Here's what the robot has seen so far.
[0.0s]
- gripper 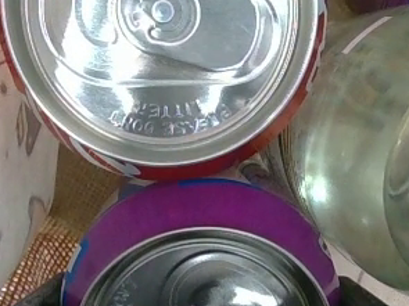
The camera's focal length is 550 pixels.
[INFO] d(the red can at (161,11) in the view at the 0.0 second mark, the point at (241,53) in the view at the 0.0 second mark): 16 mm
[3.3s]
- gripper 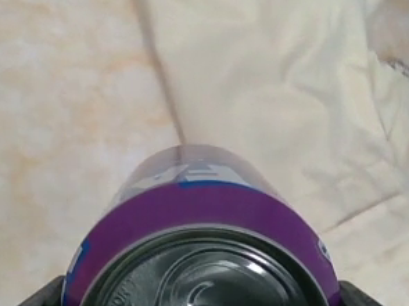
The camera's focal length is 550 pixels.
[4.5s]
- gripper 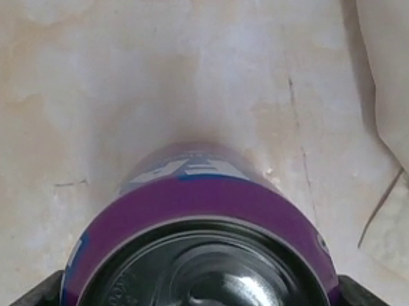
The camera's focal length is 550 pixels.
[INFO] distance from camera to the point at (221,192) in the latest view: 116 mm
